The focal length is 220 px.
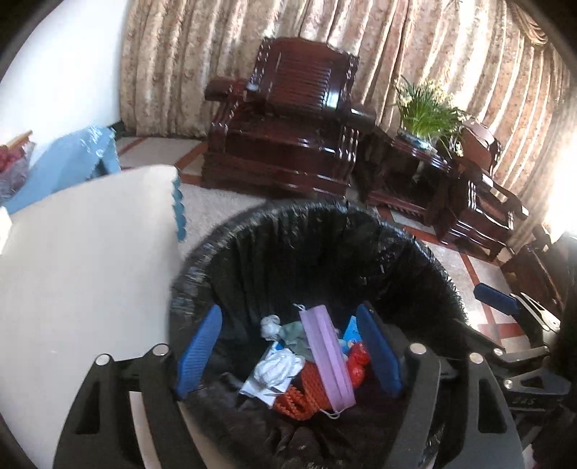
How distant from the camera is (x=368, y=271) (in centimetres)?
31.7

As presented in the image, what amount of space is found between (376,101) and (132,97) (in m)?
2.214

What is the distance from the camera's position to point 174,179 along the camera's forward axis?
37.8 centimetres

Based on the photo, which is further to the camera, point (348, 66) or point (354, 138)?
point (348, 66)

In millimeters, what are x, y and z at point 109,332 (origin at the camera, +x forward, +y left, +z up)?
(144, 169, -82)

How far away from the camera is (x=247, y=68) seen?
1.276 m

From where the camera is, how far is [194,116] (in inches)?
60.93

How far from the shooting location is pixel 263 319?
359 millimetres

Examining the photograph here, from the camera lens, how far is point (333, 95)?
122.8cm

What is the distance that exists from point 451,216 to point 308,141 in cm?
107.2

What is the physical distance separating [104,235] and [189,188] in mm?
1018

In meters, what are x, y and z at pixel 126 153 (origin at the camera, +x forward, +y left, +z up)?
(1.342, 1.344, 0.757)

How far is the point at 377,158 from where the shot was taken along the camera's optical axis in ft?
3.954

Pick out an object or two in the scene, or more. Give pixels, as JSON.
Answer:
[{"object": "orange net bag", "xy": [307, 393]}, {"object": "gray table", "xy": [79, 260]}]

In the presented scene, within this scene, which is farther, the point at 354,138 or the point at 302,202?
the point at 354,138

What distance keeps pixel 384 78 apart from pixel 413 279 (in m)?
1.691

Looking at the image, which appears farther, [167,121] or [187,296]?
[167,121]

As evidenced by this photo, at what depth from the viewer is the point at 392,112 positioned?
137.4 cm
